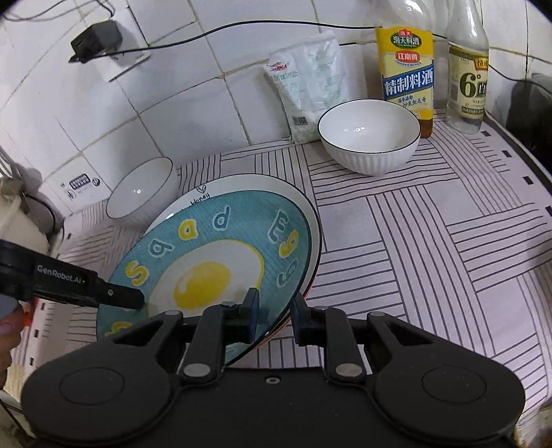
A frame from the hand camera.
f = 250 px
Input: How much farther from the viewer is the point at (141, 121) than the point at (164, 319) (cm)? Number only.
Output: 26.5
Input: Estimate how far from the lens the point at (212, 131) is. (in cm) Number only.
Output: 38.0
Input: Measure how far the point at (146, 236) and the point at (214, 120) are from each other. (in cm) Number only.
Output: 21.8
Input: What's the camera's distance to the point at (214, 120) (cm)? Number only.
Output: 36.5
Input: Can you tell how far the point at (146, 236) is from the camera (cm)? Number only.
Output: 25.9
Input: depth from camera for the point at (309, 362)
(in cm) Number only.
Output: 18.3
Input: If you measured straight from the point at (141, 121) to the point at (164, 319) with a ruler, what would you get (cm)? Number only.
Output: 38.6
Input: I'd like to know the distance between the point at (212, 131) and the point at (309, 362). (in cm) Number only.
Output: 35.8
